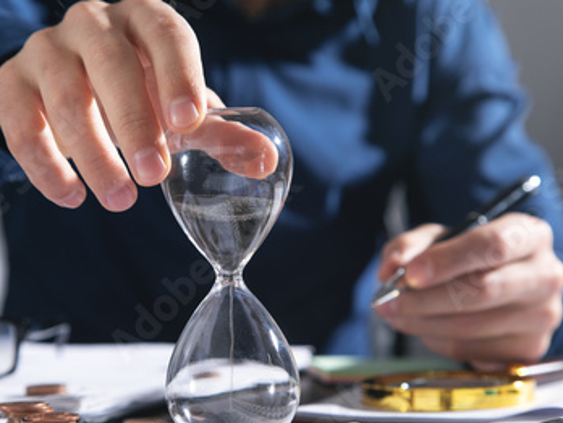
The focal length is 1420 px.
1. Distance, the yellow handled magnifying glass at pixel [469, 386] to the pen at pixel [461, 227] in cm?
The actual distance between the yellow handled magnifying glass at pixel [469, 386] and the pen at pixel [461, 227] is close to 14 cm.
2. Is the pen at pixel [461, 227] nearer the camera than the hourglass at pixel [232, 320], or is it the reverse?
Comparing the pen at pixel [461, 227] with the hourglass at pixel [232, 320], the nearer to the camera is the hourglass.
